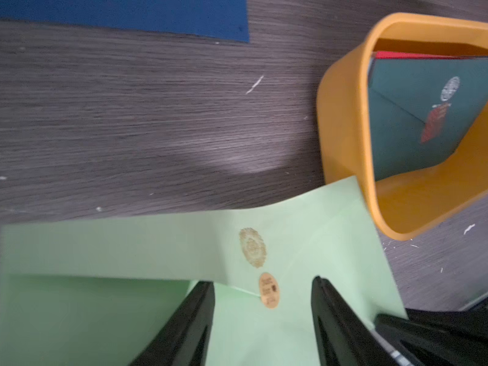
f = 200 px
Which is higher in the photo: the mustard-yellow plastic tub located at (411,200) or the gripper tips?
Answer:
The mustard-yellow plastic tub located at (411,200)
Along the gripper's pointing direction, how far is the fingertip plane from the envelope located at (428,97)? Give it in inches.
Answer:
5.3in
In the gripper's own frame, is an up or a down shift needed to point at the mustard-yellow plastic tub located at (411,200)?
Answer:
Down
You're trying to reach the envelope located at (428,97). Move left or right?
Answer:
Right
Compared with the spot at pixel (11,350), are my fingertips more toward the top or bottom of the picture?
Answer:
Top
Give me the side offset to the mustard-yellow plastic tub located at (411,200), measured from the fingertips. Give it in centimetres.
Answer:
16.6cm right
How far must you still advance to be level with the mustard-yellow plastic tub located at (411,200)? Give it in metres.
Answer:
0.124m
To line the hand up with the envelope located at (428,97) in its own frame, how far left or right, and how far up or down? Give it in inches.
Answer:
6.1in right; 2.5in up
